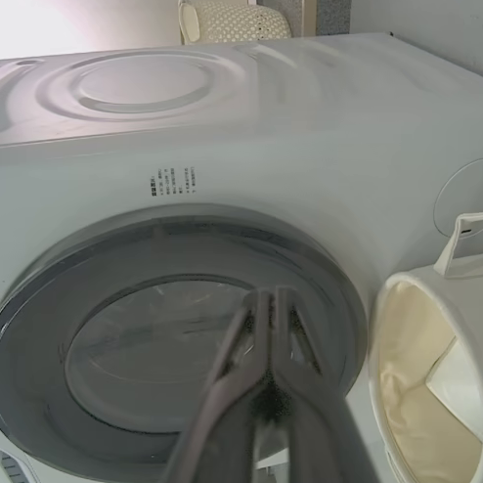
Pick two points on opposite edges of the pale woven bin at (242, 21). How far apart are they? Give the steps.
True size ≈ 25.0 cm
Edge pixels: (179, 21), (286, 21)
Size in the image = 286 − 179 = 107 px
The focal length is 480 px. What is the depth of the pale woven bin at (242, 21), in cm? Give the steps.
Depth = focal length × true size ÷ size in the image = 480 × 25.0 ÷ 107 = 112.1 cm
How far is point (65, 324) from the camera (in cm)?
55.3
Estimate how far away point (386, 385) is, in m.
0.713
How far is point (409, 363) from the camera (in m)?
0.705
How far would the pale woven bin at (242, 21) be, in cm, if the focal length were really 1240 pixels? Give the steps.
Depth = focal length × true size ÷ size in the image = 1240 × 25.0 ÷ 107 = 289.7 cm
